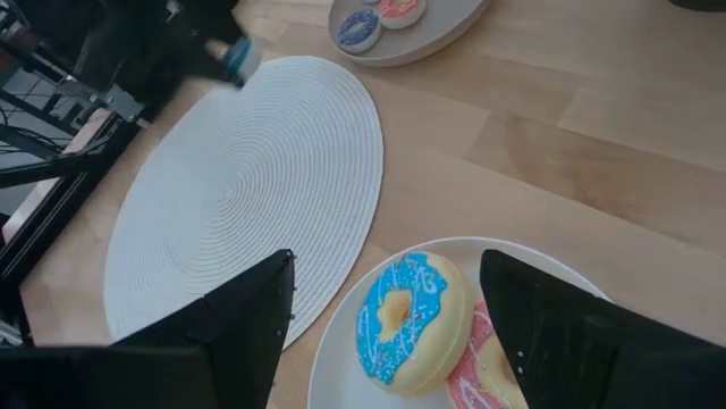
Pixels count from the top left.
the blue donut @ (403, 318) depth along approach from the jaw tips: 8.4 centimetres
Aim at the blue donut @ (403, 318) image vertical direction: down
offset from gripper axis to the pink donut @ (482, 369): 5.4 centimetres right; 9.6 centimetres down
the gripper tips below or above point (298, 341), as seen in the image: above
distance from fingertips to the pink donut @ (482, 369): 12.4 centimetres
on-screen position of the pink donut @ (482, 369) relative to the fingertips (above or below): below
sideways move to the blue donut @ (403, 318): 1.3 centimetres right
